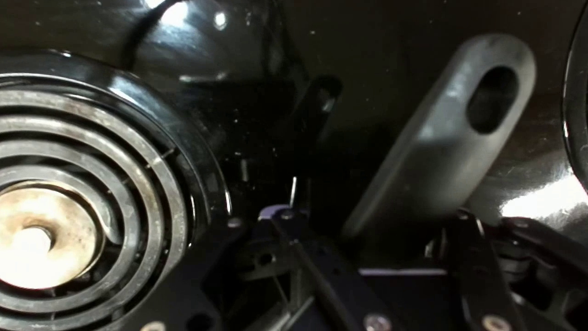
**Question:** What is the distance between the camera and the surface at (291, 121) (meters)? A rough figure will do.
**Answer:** Roughly 0.19m.

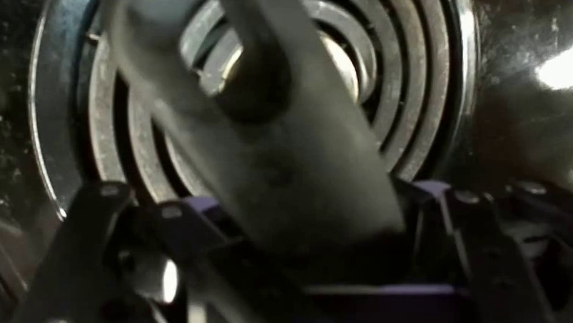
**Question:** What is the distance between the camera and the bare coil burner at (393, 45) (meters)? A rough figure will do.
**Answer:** Roughly 0.21m.

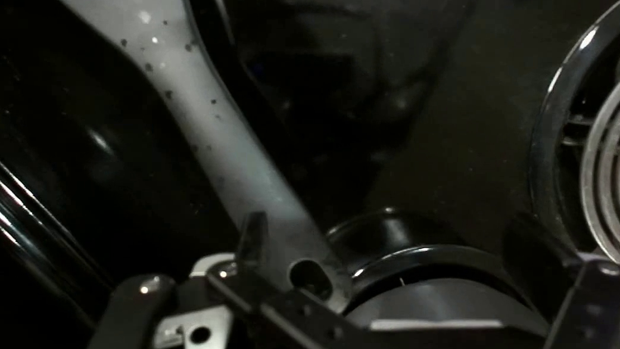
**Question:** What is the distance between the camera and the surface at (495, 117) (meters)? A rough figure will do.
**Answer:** Roughly 0.29m.

